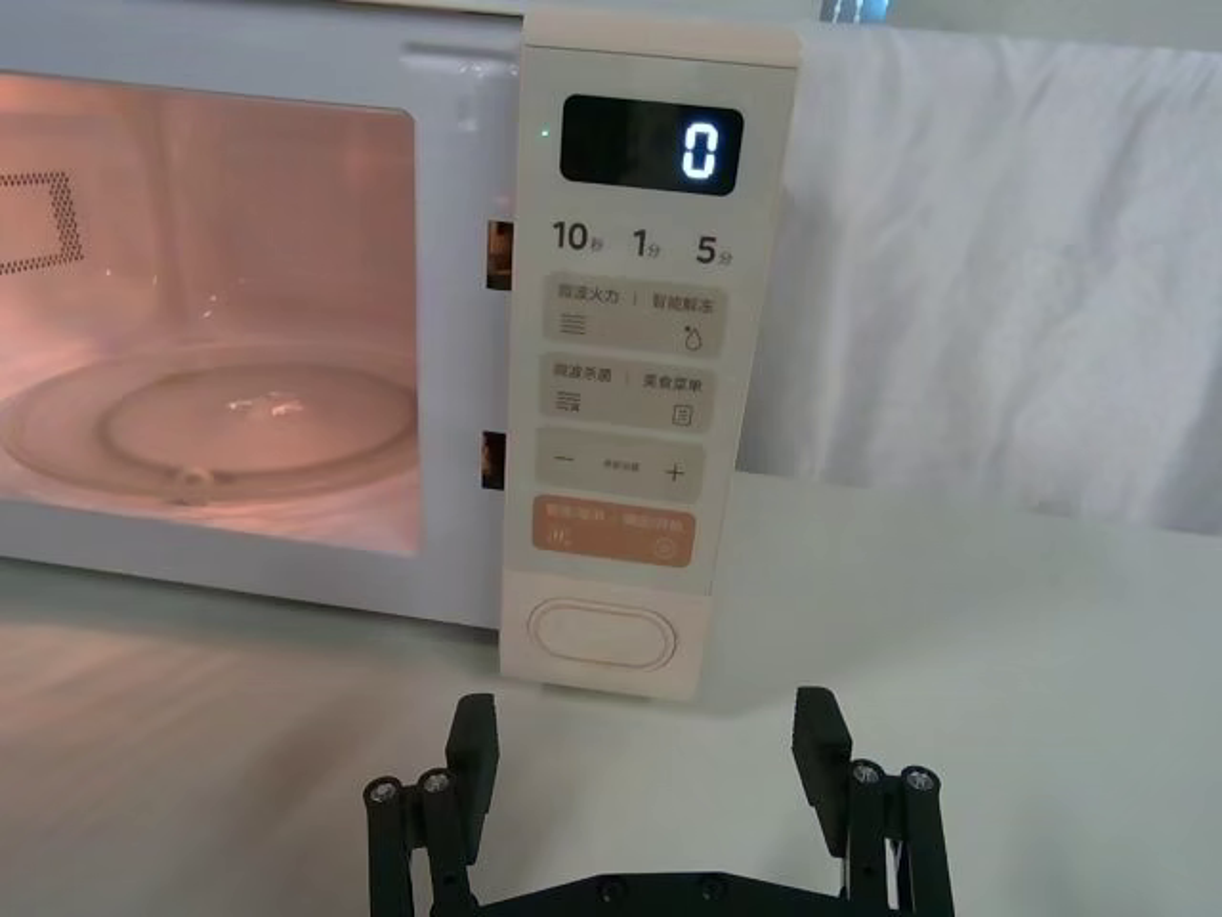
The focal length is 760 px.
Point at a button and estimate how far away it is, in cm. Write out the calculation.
Location: (655, 396)
Opposite edges: (542, 382), (712, 403)
Apparent size = √((712 - 542)² + (403 - 382)²) = 171 px
Physical size ≈ 5.7 cm
Distance = focal length × physical size / apparent size = 760 × 5.7 / 171 = 25.3 cm
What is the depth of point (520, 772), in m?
0.280
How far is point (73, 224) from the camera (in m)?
0.478
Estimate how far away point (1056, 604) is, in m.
0.421
